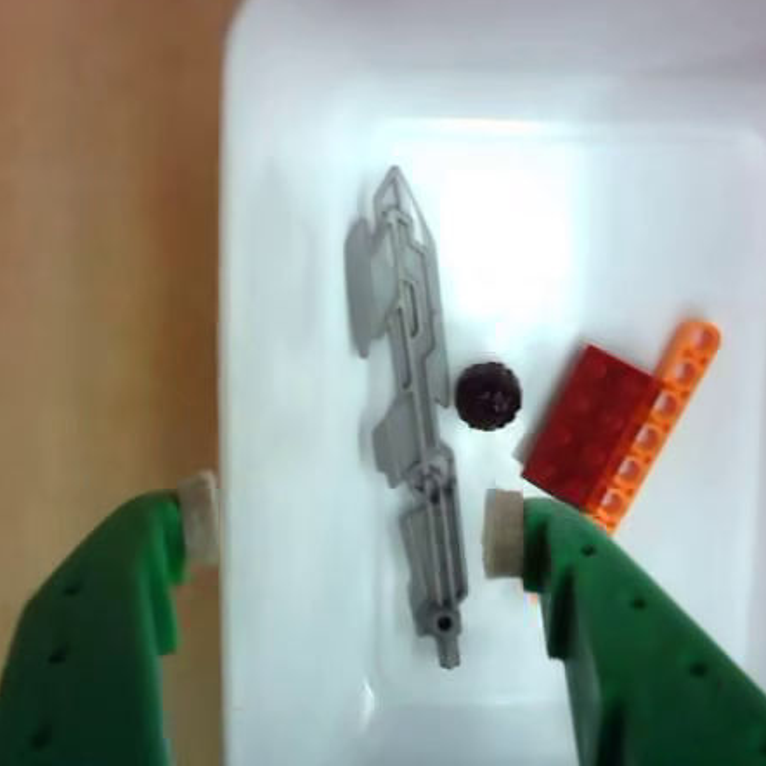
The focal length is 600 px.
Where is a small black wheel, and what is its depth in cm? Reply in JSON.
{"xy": [486, 397], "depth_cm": 19.2}
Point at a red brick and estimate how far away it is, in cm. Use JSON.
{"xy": [588, 427], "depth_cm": 19.5}
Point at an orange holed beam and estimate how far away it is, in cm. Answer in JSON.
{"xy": [661, 421], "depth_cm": 19.5}
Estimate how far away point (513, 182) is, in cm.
19.2
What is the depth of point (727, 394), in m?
0.202
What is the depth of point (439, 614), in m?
0.205
